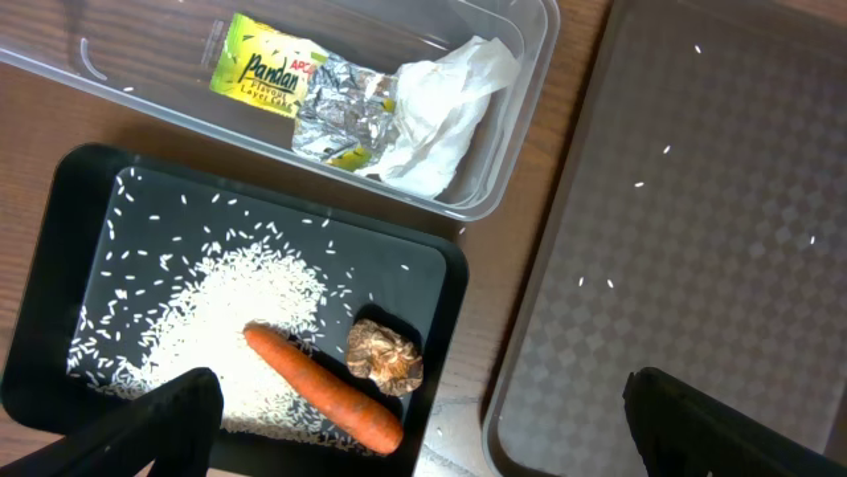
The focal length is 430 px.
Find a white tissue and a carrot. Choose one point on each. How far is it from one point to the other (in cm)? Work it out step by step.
White tissue: pixel (445, 86), depth ≈ 28.3 cm
Carrot: pixel (348, 408), depth ≈ 30.1 cm
Offset across the image ≈ 22.9 cm
Depth offset = 30.1 - 28.3 = 1.8 cm
Total distance = √(offset across the image² + depth offset²) = √(22.9² + 1.8²) = 23.0 cm
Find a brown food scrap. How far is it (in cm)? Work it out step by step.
Pixel: (384, 357)
Edge pixels: (348, 337), (421, 382)
Size in the image = √((421 - 348)² + (382 - 337)²) = 86 px
True size ≈ 6.2 cm
Depth = focal length · true size / size in the image = 430 · 6.2 / 86 = 31.0 cm
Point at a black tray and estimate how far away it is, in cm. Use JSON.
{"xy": [50, 403], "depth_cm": 29.3}
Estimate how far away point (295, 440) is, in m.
0.32
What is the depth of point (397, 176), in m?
0.31
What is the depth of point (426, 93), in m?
0.29
